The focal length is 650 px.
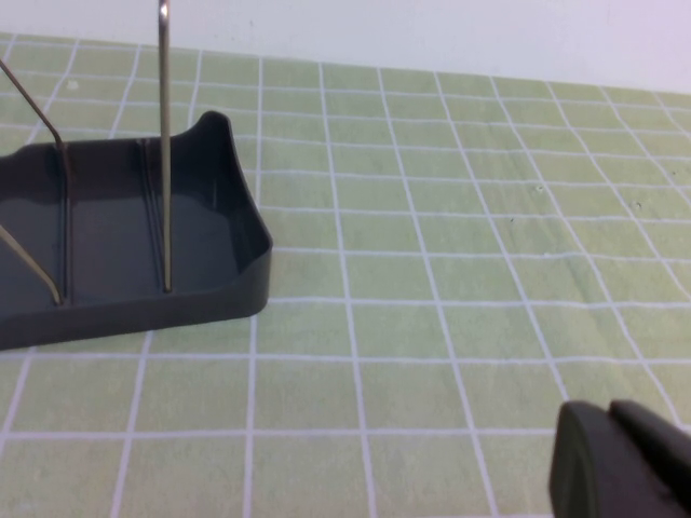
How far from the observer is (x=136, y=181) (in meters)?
0.41

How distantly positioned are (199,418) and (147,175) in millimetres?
183

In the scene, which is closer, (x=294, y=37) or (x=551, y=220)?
(x=551, y=220)

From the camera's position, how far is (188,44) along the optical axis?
0.56 metres

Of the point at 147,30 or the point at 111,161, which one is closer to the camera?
the point at 111,161

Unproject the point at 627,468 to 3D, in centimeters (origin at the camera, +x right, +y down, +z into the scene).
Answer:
(3.9, 2.7, 9.1)

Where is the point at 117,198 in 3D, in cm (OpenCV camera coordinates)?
(-13.7, -4.6, 40.0)

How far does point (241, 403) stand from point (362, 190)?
19.1cm

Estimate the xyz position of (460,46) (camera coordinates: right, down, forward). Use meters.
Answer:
(0.103, -0.199, 0.578)

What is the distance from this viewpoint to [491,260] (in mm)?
406

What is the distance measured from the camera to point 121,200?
400 millimetres

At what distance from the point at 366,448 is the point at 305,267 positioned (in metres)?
0.12

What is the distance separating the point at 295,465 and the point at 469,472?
0.08m

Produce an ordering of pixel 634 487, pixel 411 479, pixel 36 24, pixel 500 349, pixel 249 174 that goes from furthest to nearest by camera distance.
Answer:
pixel 36 24 > pixel 249 174 > pixel 500 349 > pixel 411 479 > pixel 634 487

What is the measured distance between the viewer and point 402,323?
0.35m

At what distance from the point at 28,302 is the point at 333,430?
0.542ft

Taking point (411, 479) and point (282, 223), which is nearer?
point (411, 479)

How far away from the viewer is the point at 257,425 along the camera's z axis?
11.54 inches

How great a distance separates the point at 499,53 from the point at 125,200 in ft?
1.19

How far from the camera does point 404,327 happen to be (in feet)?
1.15

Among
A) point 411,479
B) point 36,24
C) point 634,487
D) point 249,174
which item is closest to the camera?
point 634,487

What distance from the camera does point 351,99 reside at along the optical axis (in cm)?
53.3

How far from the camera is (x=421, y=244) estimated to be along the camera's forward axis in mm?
407
